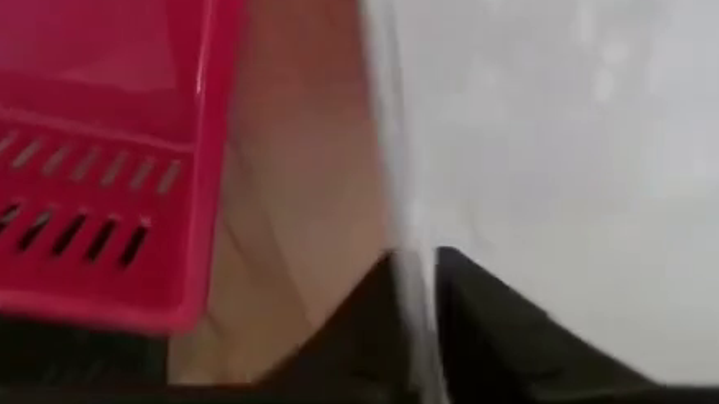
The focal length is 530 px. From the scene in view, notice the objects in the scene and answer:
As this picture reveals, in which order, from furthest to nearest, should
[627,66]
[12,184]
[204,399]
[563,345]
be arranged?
[627,66]
[12,184]
[563,345]
[204,399]

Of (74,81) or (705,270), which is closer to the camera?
(74,81)

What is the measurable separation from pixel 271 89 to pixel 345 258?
63 mm

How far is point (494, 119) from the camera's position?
0.162 m

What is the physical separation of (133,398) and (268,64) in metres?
0.128

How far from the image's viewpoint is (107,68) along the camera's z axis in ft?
0.478

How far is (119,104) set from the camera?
150mm

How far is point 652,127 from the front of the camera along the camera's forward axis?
0.164 m

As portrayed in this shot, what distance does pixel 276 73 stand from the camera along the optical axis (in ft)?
0.500

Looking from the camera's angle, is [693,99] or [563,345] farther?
[693,99]

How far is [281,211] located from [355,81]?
5.0 cm

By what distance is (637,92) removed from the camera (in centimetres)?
15.9

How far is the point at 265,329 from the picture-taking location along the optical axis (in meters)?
0.198

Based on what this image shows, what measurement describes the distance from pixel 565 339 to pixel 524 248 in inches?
4.75

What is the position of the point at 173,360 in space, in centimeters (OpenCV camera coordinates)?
(-7.0, 5.9, 20.5)

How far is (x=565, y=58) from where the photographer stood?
15.3 centimetres

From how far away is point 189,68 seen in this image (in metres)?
0.146

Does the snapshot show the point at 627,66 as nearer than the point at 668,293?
Yes

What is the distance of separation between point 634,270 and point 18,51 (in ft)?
0.677

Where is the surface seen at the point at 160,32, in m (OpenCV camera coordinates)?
(-0.053, -0.045, 0.142)

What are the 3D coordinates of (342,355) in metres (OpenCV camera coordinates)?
(-0.002, 0.018, 0.063)

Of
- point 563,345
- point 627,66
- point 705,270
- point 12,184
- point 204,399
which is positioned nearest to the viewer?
point 204,399

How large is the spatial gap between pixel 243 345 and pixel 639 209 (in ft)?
0.489
